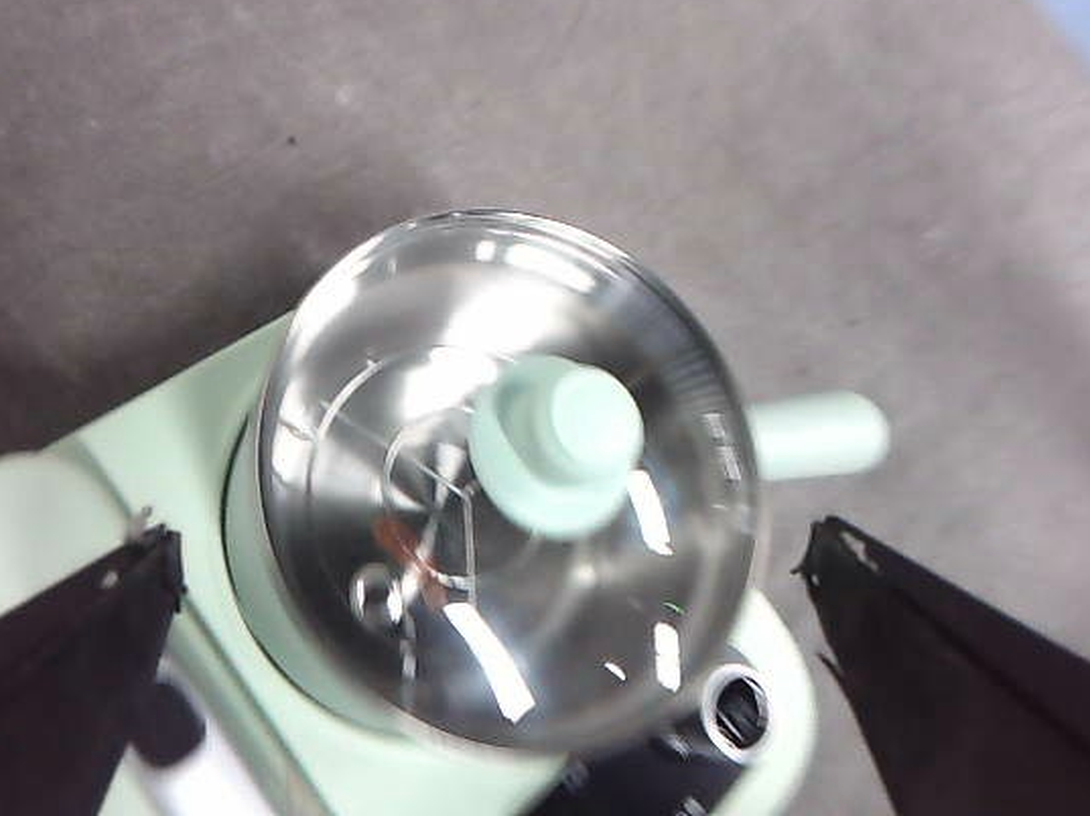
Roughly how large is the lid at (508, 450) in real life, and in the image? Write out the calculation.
Physical size ≈ 15.5 cm
Edge pixels: (508, 214), (508, 745)
Apparent size = 745 − 214 = 531 px
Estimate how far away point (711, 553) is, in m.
0.29
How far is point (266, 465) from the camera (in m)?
0.24
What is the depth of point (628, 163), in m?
0.52
